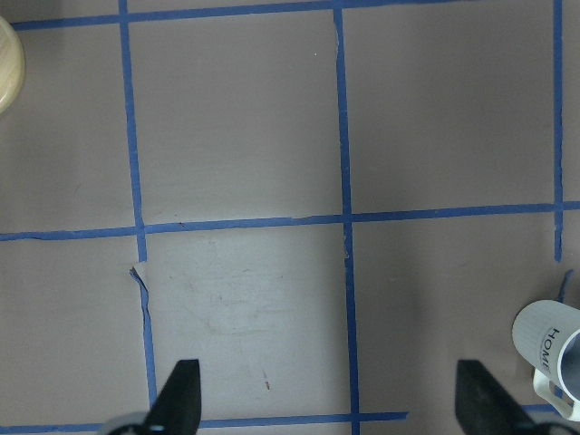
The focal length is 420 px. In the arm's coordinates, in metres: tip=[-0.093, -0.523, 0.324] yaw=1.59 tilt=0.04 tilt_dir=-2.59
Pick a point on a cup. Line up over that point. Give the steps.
Cup: pixel (546, 326)
Spot straight below the gripper: (309, 249)
Error right in the picture ~ 0.248 m
Error up in the picture ~ -0.077 m
Picture right, in the arm's axes = (cos(yaw), sin(yaw)) = (cos(1.59), sin(1.59)) = (-0.019, 1.000)
Picture up, in the arm's axes = (-sin(yaw), cos(yaw)) = (-1.000, -0.019)
Move = error right * picture right + error up * picture up = 0.248 * (-0.019, 1.000) + (-0.077) * (-1.000, -0.019) = (0.072, 0.249) m
Target = tip + move = (-0.093, -0.523) + (0.072, 0.249) = (-0.021, -0.274) m
Distance to move = sqrt(0.072**2 + 0.249**2) = 0.259 m
Already lined up (within 0.02 m)? 0.259 >= 0.02, so no
